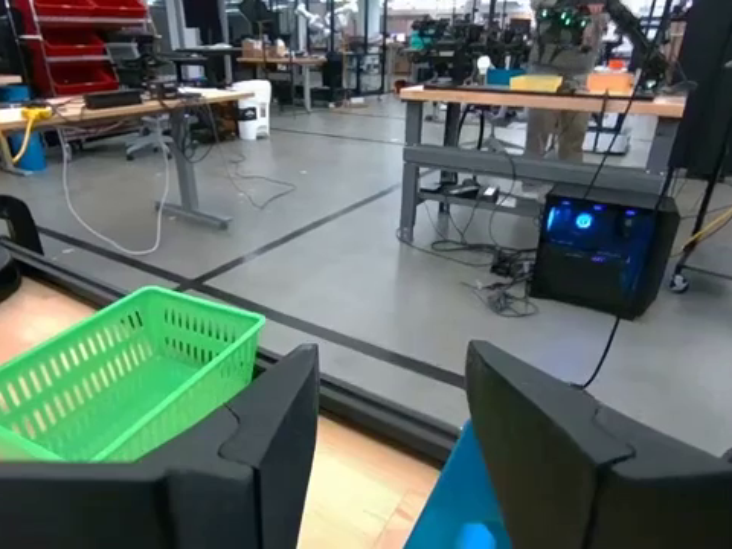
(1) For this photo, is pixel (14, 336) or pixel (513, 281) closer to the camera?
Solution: pixel (14, 336)
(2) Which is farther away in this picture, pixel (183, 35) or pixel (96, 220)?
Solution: pixel (183, 35)
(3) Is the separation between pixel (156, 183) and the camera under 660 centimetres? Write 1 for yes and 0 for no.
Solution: 1
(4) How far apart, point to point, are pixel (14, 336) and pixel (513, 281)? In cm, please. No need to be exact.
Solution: approx. 222 centimetres
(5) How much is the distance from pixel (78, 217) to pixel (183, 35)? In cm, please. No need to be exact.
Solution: approx. 269 centimetres
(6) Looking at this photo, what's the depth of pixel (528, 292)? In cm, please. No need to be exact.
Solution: approx. 228 centimetres
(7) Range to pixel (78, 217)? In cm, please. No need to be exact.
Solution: approx. 304 centimetres
